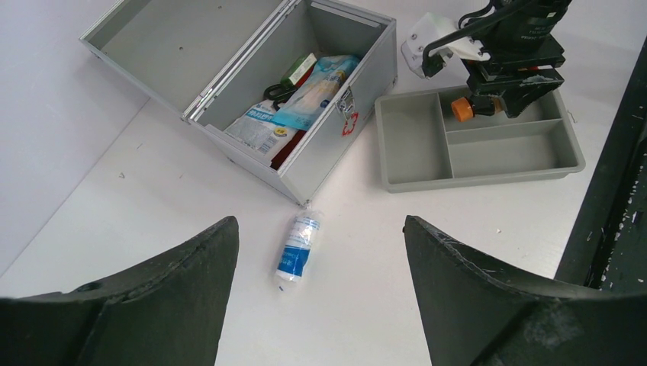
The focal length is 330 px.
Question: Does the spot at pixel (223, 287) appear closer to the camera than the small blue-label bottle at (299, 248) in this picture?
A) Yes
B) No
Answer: A) Yes

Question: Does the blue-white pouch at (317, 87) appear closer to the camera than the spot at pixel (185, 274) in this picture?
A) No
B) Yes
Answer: A) No

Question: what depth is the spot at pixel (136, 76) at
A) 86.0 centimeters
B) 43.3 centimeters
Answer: B) 43.3 centimeters

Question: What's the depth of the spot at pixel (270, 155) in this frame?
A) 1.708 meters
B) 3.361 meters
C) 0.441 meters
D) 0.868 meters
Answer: C) 0.441 meters

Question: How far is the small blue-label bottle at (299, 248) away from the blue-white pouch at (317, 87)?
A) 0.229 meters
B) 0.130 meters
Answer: A) 0.229 meters

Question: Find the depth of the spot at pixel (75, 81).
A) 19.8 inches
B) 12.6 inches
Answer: A) 19.8 inches

